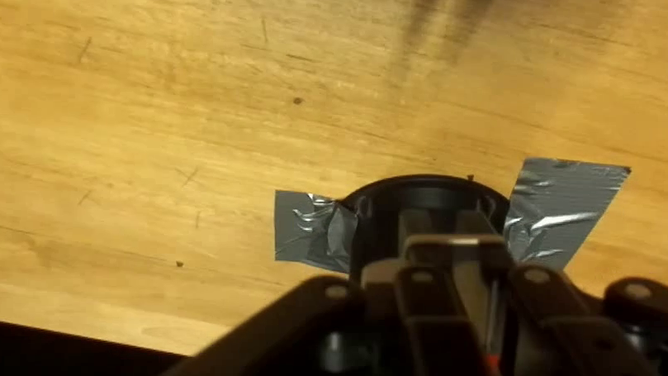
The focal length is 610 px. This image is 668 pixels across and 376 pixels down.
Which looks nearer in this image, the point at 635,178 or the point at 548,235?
the point at 635,178

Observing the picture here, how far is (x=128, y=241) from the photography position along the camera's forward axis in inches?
14.43

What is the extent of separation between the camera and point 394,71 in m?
0.247

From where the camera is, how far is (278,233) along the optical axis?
0.346 meters

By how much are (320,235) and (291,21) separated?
0.472ft

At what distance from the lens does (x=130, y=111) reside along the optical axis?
0.278 metres

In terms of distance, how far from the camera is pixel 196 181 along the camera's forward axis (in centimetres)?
31.6

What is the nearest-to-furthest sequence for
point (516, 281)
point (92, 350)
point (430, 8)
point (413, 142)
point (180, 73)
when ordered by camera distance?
1. point (516, 281)
2. point (430, 8)
3. point (180, 73)
4. point (413, 142)
5. point (92, 350)

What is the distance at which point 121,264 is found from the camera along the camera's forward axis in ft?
1.280

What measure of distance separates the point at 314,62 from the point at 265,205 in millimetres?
105

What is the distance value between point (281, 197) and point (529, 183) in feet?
0.411

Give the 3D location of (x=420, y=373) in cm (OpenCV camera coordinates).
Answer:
(1.3, 2.7, 9.1)

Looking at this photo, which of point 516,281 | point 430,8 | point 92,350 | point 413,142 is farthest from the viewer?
point 92,350

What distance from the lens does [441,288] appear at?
4.88 inches

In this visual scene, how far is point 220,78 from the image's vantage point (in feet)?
0.843

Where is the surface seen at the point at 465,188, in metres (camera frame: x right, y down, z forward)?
(0.064, 0.000, 0.297)

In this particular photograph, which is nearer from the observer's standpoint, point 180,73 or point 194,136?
point 180,73

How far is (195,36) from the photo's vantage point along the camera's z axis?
24.0cm

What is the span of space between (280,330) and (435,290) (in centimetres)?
3.4

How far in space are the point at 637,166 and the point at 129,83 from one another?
0.233 meters

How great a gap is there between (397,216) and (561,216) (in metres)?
0.087

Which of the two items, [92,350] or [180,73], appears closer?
[180,73]

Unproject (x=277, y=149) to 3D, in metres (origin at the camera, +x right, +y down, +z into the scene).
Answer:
(-0.027, -0.018, 0.291)
